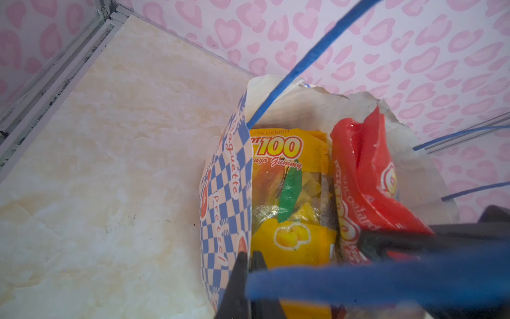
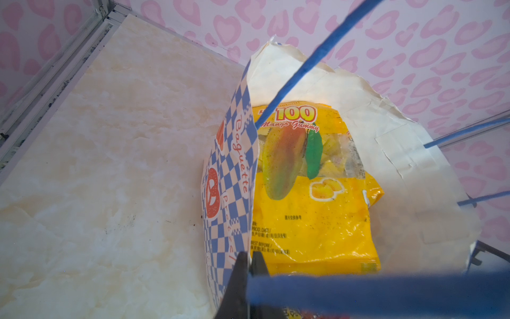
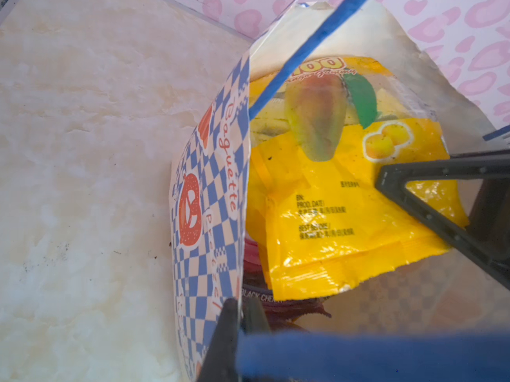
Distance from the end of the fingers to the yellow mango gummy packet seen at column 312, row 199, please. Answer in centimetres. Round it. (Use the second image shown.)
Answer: 9 cm from the fingertips.
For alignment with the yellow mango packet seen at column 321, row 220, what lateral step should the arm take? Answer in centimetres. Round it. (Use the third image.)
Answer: That's 5 cm right.
